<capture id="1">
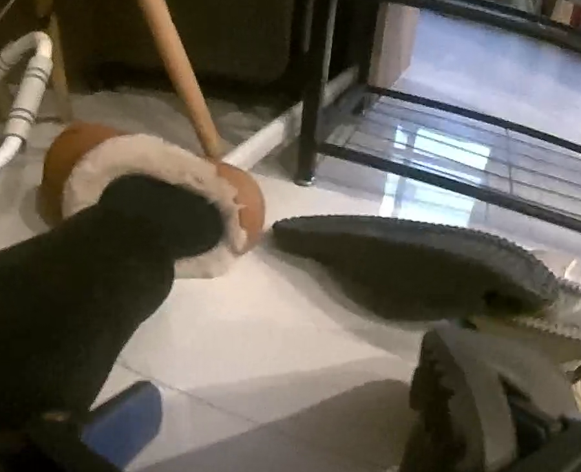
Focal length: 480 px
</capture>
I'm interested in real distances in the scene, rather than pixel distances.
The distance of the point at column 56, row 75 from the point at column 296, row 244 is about 0.53 metres.
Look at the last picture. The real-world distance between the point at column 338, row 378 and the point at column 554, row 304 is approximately 0.20 metres.
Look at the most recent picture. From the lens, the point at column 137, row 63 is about 0.85 metres away.
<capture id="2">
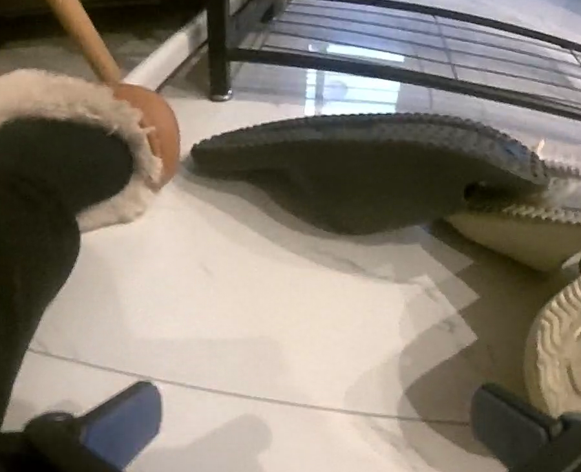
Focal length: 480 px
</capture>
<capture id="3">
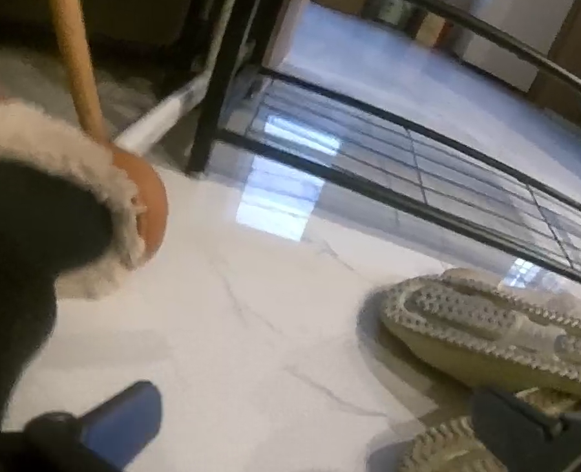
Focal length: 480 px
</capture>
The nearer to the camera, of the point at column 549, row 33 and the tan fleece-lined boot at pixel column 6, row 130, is the tan fleece-lined boot at pixel column 6, row 130.
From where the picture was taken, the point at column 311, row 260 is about 0.46 metres away.
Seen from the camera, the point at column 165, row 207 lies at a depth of 0.35 metres.
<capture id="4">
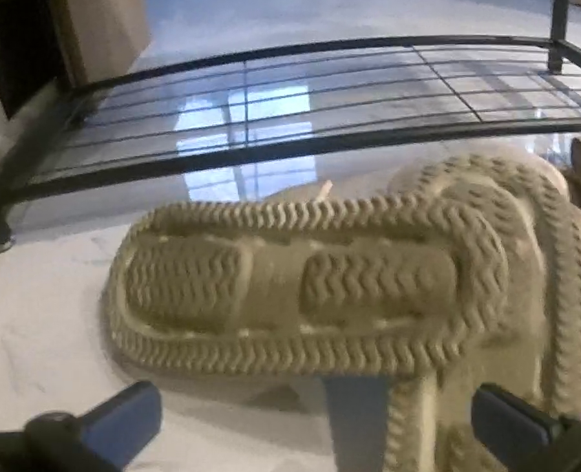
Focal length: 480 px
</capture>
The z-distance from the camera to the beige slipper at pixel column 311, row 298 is 0.24 metres.
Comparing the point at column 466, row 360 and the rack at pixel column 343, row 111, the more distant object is the rack at pixel column 343, row 111.
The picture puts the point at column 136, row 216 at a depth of 0.45 metres.
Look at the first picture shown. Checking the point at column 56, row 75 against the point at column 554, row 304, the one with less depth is the point at column 554, row 304.
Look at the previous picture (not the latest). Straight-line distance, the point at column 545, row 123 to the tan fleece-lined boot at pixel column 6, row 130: 2.35 metres.
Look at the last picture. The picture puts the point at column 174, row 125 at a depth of 0.61 metres.
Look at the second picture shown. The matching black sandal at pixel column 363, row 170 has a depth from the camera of 0.32 metres.
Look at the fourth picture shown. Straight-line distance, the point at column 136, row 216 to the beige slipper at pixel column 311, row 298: 0.27 metres.
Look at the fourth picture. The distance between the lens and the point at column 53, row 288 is 0.38 metres.
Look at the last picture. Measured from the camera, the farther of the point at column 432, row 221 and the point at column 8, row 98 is the point at column 8, row 98.
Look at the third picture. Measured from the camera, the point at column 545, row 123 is 2.07 metres away.
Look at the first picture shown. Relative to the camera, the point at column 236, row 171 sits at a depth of 0.46 metres.
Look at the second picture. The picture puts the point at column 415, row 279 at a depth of 0.34 metres.
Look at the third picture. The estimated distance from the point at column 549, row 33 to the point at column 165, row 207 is 2.86 metres.
